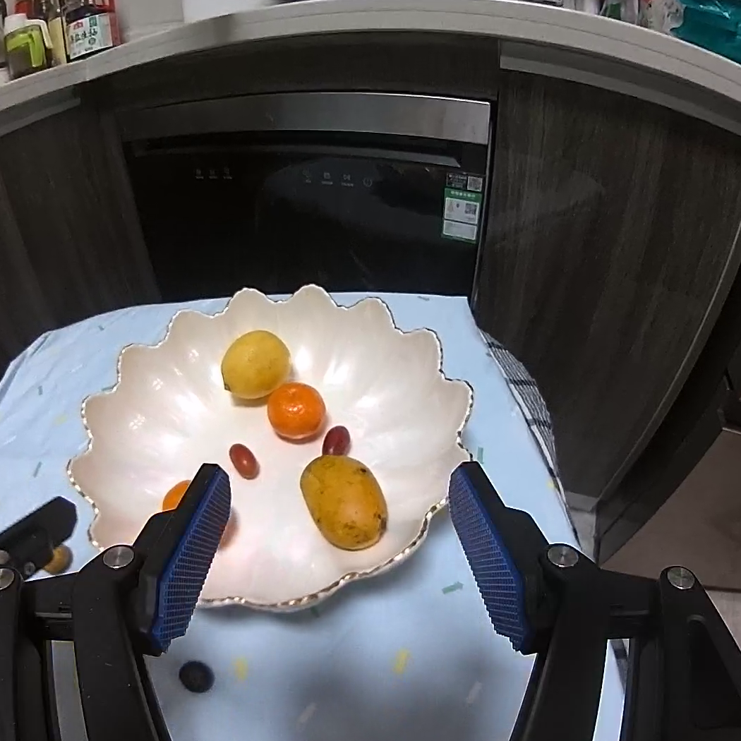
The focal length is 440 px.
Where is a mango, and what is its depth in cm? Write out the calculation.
Position in the image: (344, 502)
Edges: (312, 517), (378, 484)
Size in the image = sqrt((378 - 312)^2 + (517 - 484)^2) = 74 px
Physical size: about 4.6 cm
Distance = focal length * physical size / size in the image = 440 * 4.6 / 74 = 27.4 cm
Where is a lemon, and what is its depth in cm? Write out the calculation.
Position in the image: (255, 363)
Edges: (229, 391), (281, 339)
Size in the image = sqrt((281 - 229)^2 + (391 - 339)^2) = 74 px
Physical size: about 6.0 cm
Distance = focal length * physical size / size in the image = 440 * 6.0 / 74 = 35.7 cm
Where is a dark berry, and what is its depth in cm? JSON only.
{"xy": [196, 677], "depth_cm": 19.5}
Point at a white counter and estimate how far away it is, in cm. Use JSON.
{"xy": [261, 29], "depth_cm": 38.3}
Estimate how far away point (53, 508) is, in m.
0.129
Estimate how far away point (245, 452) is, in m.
0.310
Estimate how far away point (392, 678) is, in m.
0.201
